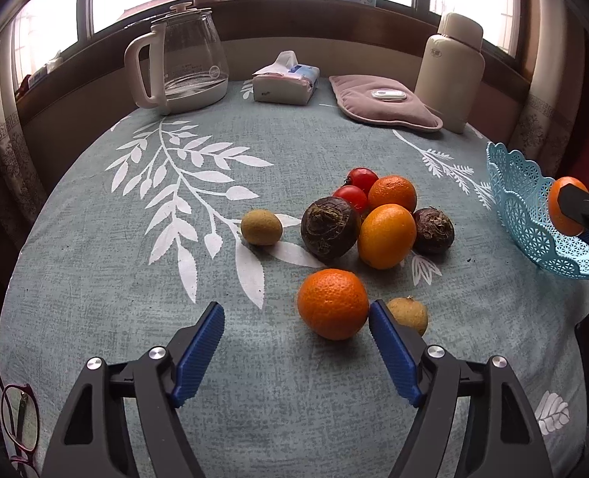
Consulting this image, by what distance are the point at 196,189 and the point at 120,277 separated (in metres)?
0.10

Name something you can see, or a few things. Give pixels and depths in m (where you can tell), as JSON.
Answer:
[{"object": "small brown fruit", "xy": [410, 315], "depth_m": 0.113}, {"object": "cream thermos", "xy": [451, 66], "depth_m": 0.267}, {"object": "tissue pack", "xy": [285, 83], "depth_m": 0.321}, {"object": "basket", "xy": [529, 214]}, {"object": "grey-green leaf-print cloth", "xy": [260, 412], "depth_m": 0.098}, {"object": "orange", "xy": [333, 304], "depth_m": 0.105}]

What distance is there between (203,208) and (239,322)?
0.10 m

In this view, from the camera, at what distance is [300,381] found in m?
0.11

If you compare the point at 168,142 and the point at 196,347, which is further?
the point at 168,142

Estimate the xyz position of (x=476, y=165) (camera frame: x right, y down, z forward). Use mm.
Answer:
(272, -111, 271)

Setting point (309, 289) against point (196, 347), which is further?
point (309, 289)

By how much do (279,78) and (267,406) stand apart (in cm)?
40.3

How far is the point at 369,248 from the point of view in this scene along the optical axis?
14.7cm

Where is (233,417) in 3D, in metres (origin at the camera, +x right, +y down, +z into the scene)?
(-0.032, 0.091, 0.094)

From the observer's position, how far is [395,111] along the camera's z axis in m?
0.30

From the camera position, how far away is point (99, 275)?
0.14 metres

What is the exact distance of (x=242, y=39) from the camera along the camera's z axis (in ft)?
1.35

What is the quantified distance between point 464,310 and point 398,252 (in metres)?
0.07

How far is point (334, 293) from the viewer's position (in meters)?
0.11

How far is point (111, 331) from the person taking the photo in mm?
115

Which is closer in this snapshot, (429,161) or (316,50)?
(429,161)

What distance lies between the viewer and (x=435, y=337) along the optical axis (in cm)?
12.4
